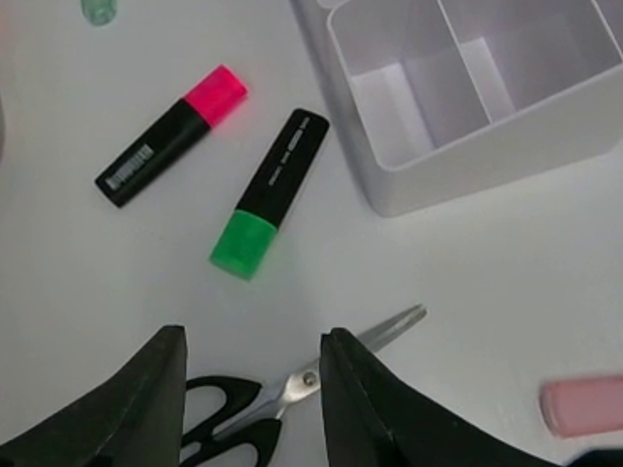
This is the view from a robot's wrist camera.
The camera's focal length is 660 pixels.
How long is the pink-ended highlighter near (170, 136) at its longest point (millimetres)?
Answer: Along its longest axis, the pink-ended highlighter near (170, 136) measures 105 millimetres.
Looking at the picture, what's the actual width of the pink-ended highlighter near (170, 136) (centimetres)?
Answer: Width-wise, the pink-ended highlighter near (170, 136) comes in at 2.5 centimetres.
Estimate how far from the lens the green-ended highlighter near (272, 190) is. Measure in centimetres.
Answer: The distance between the lens and the green-ended highlighter near (272, 190) is 36.9 centimetres.
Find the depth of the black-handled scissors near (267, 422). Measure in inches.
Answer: From where the picture was taken, the black-handled scissors near (267, 422) is about 13.4 inches away.
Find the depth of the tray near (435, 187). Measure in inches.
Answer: The estimated depth of the tray near (435, 187) from the camera is 13.2 inches.
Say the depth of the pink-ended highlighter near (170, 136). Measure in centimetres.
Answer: From the viewpoint of this photo, the pink-ended highlighter near (170, 136) is 38.7 centimetres away.
